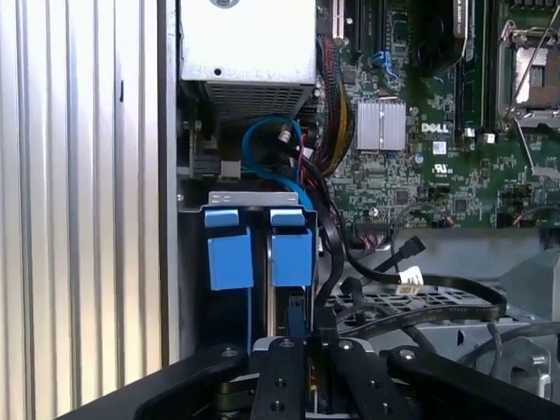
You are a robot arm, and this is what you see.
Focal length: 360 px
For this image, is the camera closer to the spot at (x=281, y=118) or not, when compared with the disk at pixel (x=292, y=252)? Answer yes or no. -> no
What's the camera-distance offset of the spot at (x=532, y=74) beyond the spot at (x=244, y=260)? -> 0.153m
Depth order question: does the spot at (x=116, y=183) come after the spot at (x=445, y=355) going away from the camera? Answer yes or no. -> yes
